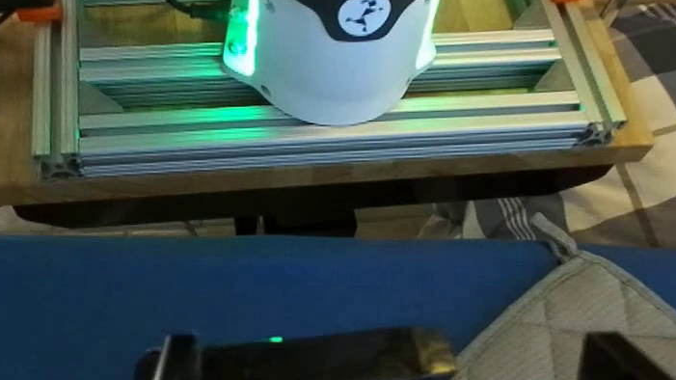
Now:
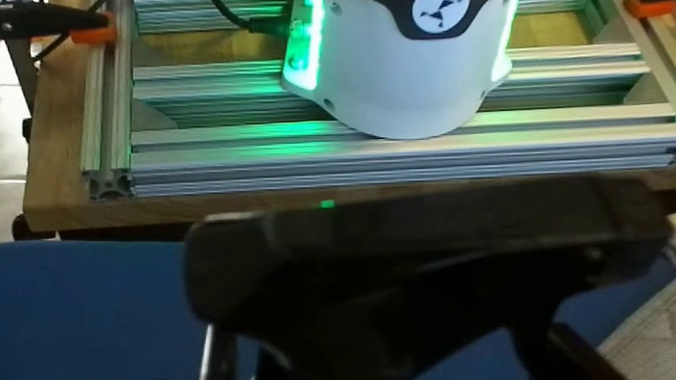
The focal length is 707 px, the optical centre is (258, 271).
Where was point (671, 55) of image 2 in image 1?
[582, 42]
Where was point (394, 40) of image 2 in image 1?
[323, 40]
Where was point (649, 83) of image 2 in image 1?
[559, 70]
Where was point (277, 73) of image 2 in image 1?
[217, 56]
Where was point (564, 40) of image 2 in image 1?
[490, 19]
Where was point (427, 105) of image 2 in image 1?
[355, 96]
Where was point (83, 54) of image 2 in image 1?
[30, 30]
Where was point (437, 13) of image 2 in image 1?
[360, 20]
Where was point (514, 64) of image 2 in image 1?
[438, 50]
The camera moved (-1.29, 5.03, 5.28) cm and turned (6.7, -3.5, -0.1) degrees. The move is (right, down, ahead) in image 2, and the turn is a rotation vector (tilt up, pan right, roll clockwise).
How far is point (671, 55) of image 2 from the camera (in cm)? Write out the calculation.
Match in image 1: (582, 42)
Lens distortion: small
With the camera's turn undone = (582, 42) rotated by (-6.7, 3.5, 0.1) degrees = (625, 126)
Shift in y = 126 - 55 = 71 px
Pixels from centre = 126 - 271 = -145 px
Depth = (focal length * move down - pixels from centre * move ahead) / shift = (707 * 5.03 - (-145) * 5.28) / 71 = (3556.21 - (-765.6)) / 71 = 4321.81 / 71 = 60.9 cm
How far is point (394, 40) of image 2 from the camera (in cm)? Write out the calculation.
Match in image 1: (323, 40)
Lens distortion: small
With the camera's turn undone = (323, 40) rotated by (-6.7, 3.5, 0.1) degrees = (365, 127)
Shift in y = 127 - 40 = 87 px
Pixels from centre = 127 - 271 = -144 px
Depth = (focal length * move down - pixels from centre * move ahead) / shift = (707 * 5.03 - (-144) * 5.28) / 87 = (3556.21 - (-760.32)) / 87 = 4316.53 / 87 = 49.6 cm
